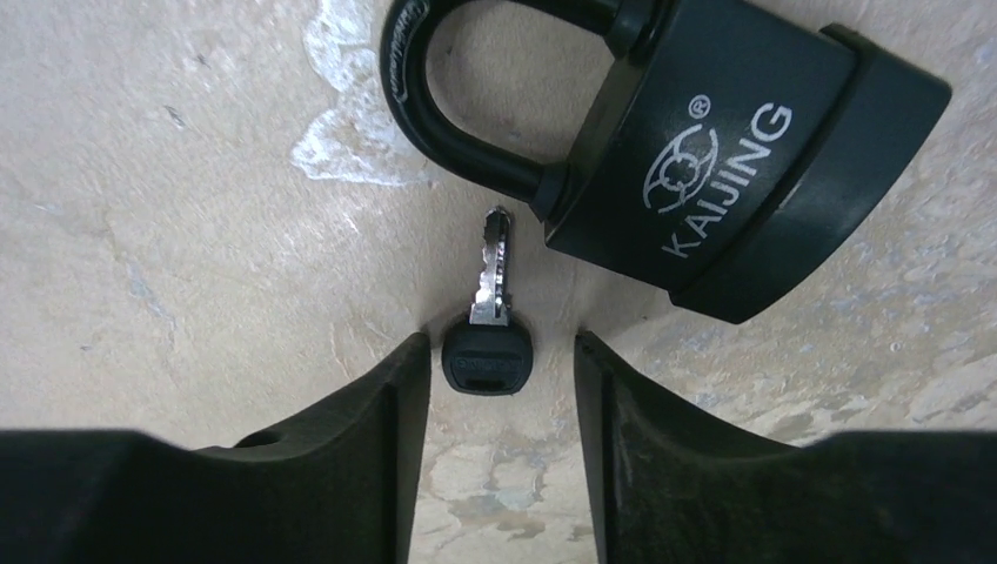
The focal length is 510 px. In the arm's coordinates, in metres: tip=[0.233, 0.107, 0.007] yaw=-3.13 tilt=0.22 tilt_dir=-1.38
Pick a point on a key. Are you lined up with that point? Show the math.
Key: at (486, 353)
Going straight down, the gripper lands at: (502, 342)
Gap right in the image ≈ -0.004 m
Gap up in the image ≈ 0.000 m
Image right, in the arm's axes = (cos(yaw), sin(yaw)) = (cos(-3.13), sin(-3.13)) = (-1.000, -0.012)
Image up, in the arm's axes = (-sin(yaw), cos(yaw)) = (0.012, -1.000)
Move = gap right × image right + gap up × image up = -0.004 × (-1.000, -0.012) + 0.000 × (0.012, -1.000) = (0.004, 0.000) m
Target = tip + move = (0.233, 0.107) + (0.004, 0.000) = (0.237, 0.107) m
Length of the move = √(0.004² + 0.000²) = 0.004 m
Lined up (within 0.02 m)? 0.004 < 0.02, so yes
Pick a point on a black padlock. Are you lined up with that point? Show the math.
Black padlock: at (753, 153)
Going straight down, the gripper lands at: (502, 342)
Gap right in the image ≈ 0.043 m
Gap up in the image ≈ 0.072 m
Image right, in the arm's axes = (cos(yaw), sin(yaw)) = (cos(-3.13), sin(-3.13)) = (-1.000, -0.012)
Image up, in the arm's axes = (-sin(yaw), cos(yaw)) = (0.012, -1.000)
Move = gap right × image right + gap up × image up = 0.043 × (-1.000, -0.012) + 0.072 × (0.012, -1.000) = (-0.042, -0.073) m
Target = tip + move = (0.233, 0.107) + (-0.042, -0.073) = (0.191, 0.034) m
Length of the move = √((-0.042)² + (-0.073)²) = 0.084 m
Lined up (within 0.02 m)? 0.084 ≥ 0.02, so no
